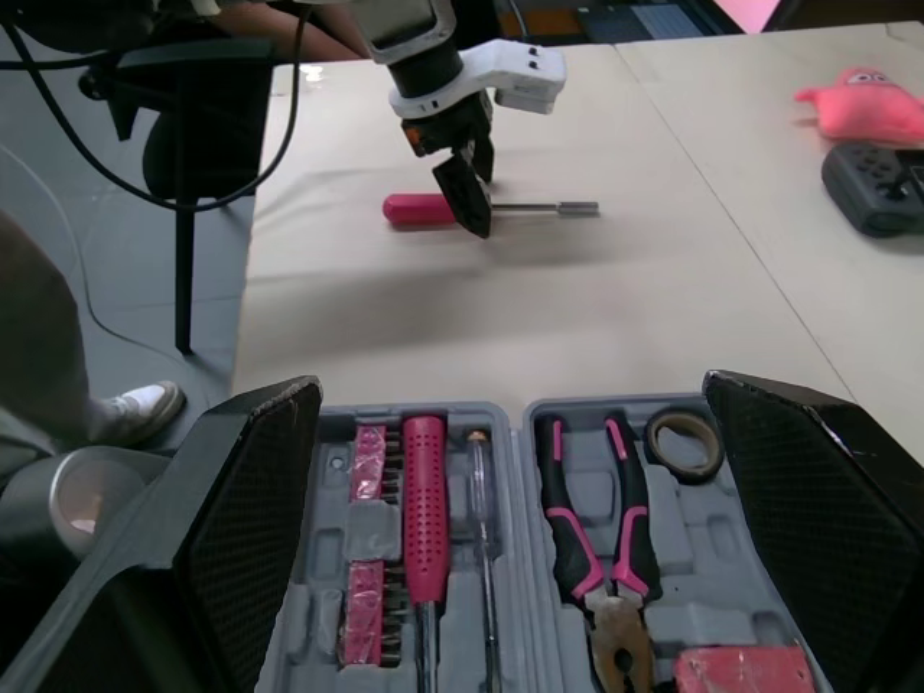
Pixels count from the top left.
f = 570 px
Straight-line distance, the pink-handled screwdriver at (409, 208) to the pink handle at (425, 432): 20.2cm.
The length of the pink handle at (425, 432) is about 9.8cm.
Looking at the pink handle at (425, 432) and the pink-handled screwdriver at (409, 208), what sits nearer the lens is the pink handle.
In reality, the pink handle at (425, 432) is 2.2cm wide.
